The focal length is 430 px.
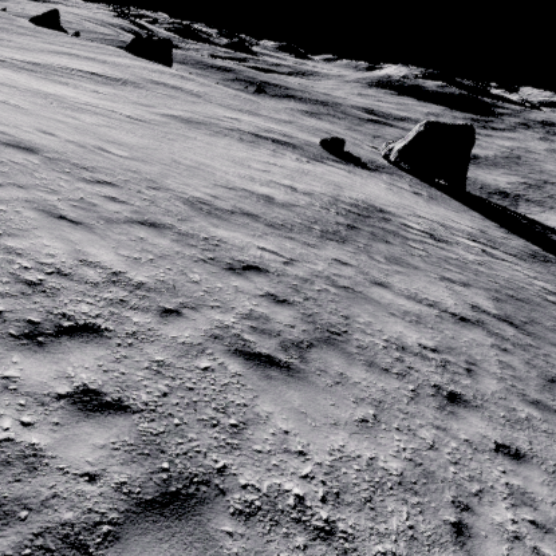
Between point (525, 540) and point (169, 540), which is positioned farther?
point (525, 540)

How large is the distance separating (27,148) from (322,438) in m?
9.31

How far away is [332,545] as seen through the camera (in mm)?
4064

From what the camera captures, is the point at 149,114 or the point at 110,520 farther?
the point at 149,114

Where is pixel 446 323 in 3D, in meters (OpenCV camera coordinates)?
(3.87, 0.99, 10.41)

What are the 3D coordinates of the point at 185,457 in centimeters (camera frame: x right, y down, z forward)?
(-86, 161, 406)

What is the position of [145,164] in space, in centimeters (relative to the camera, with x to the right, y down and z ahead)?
(-424, -365, 1306)

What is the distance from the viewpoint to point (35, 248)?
227 inches

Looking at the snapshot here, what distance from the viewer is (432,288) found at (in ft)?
41.2

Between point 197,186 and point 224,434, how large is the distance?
384 inches

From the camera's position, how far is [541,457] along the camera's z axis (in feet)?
23.3

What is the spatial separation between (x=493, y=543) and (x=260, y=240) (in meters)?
7.07

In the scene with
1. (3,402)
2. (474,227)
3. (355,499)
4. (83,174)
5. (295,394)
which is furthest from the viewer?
(474,227)

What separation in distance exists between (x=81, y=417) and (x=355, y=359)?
4476 millimetres

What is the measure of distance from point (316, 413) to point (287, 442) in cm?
80

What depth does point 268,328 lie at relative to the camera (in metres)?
6.86

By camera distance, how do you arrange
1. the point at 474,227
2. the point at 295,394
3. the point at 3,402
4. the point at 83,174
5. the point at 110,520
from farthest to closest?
1. the point at 474,227
2. the point at 83,174
3. the point at 295,394
4. the point at 3,402
5. the point at 110,520

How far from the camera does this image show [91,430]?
3.81 m

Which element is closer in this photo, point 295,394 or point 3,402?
point 3,402

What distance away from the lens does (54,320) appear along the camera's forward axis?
470 centimetres

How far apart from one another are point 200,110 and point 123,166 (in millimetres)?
26820

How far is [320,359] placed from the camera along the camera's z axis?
675cm

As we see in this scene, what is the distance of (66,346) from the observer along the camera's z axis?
14.7 ft
